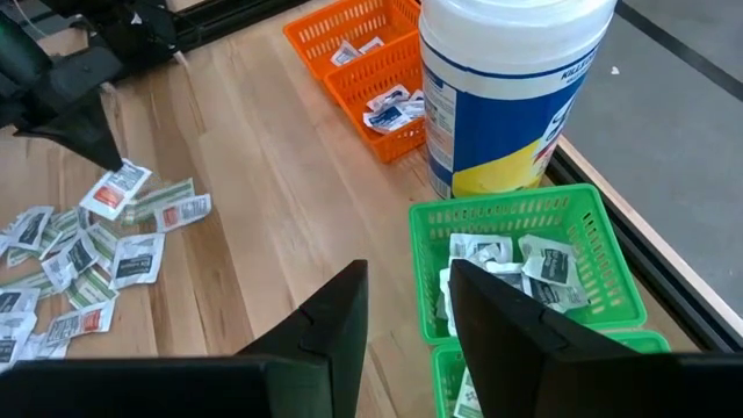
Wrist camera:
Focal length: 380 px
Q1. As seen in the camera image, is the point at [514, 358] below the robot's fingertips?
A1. yes

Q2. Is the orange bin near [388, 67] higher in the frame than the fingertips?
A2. yes

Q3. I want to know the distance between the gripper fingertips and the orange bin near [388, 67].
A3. 36.8 cm

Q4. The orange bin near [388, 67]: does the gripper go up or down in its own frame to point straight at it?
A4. up

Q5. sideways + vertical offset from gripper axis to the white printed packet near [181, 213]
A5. left: 22.7 cm; down: 9.4 cm

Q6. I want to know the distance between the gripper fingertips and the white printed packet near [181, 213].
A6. 37.6 cm

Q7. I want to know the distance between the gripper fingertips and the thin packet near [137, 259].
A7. 38.1 cm

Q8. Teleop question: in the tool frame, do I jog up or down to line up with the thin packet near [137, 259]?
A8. down

